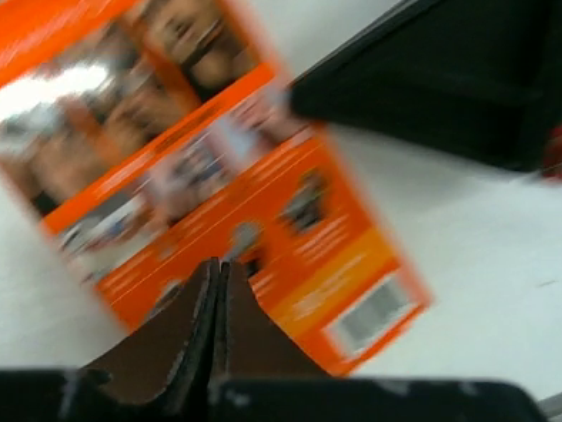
In camera coordinates, the spot at pixel (160, 116) has a depth of 7.1 inches.
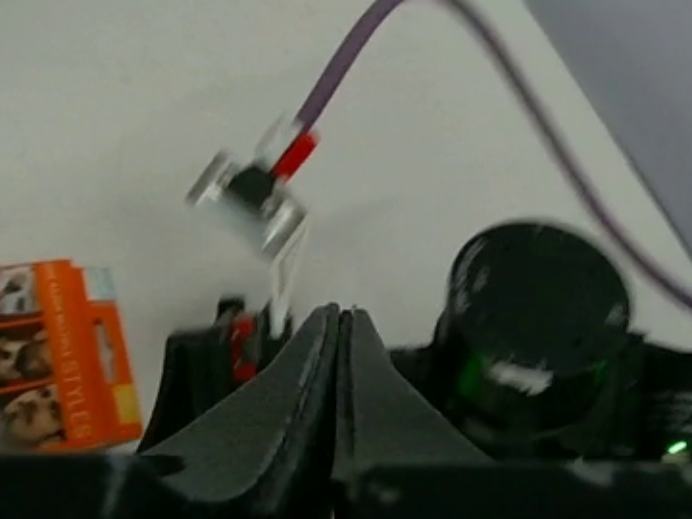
In camera coordinates, the spot at pixel (577, 18) has a depth of 29.5 inches.
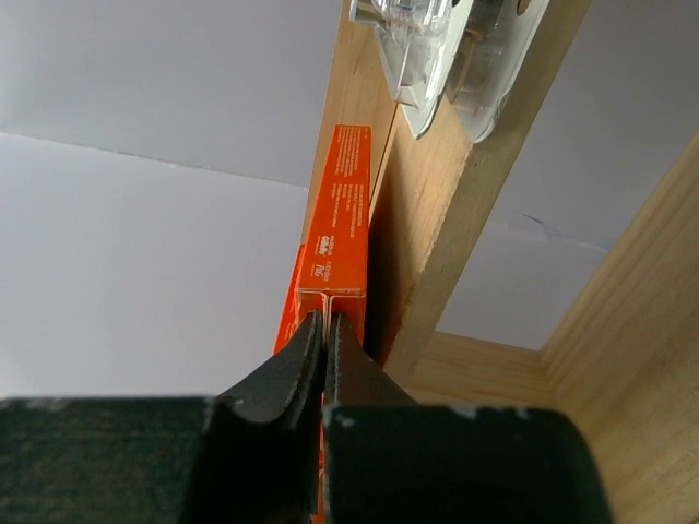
In camera coordinates, the spot at pixel (477, 333) has a depth of 22.8 inches.
